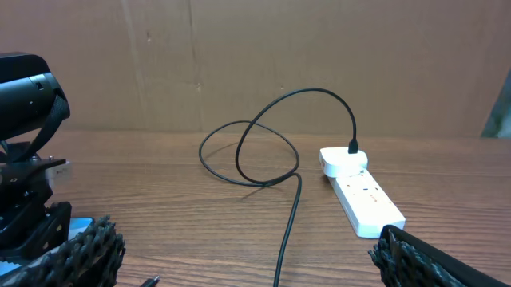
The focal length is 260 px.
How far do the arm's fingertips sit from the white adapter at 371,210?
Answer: ~0.295 metres
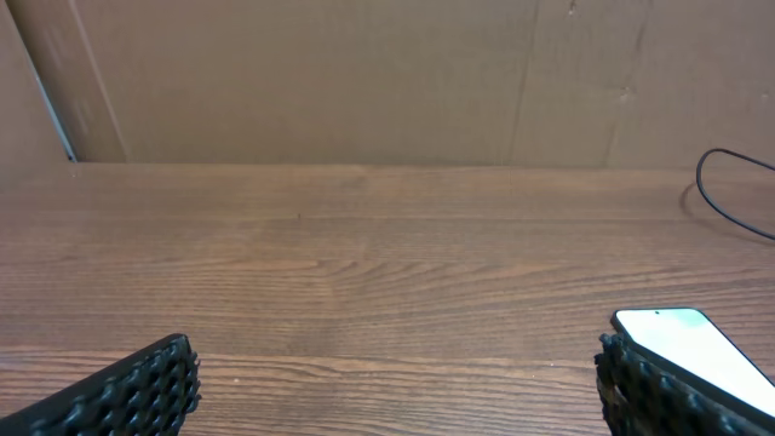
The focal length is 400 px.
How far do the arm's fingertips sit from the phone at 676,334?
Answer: ~0.315 metres
